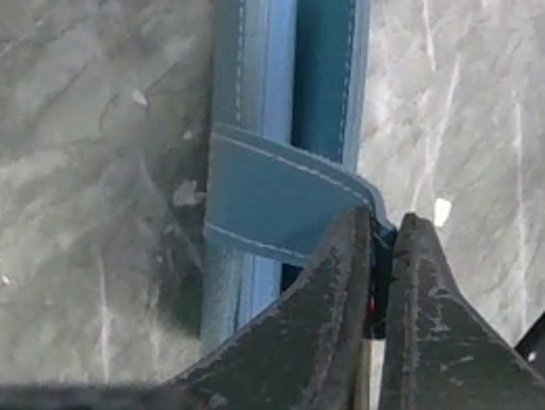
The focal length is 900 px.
Comparing how far the surface at [122, 218] and the surface at [237, 339] are from the camera, the farther is the surface at [122, 218].
The surface at [420, 28] appears at a camera distance of 30.2cm.
The nearer to the camera, of the surface at [128, 109] and the surface at [495, 49], is the surface at [128, 109].
The surface at [330, 36] is at a depth of 18.7cm.
The camera's distance to the surface at [199, 172] comes out to 25.3cm.
The vector from the surface at [199, 172] to the surface at [420, 28] has a length of 9.9cm.
The distance from the surface at [128, 109] to the surface at [237, 339] is 15.1cm.
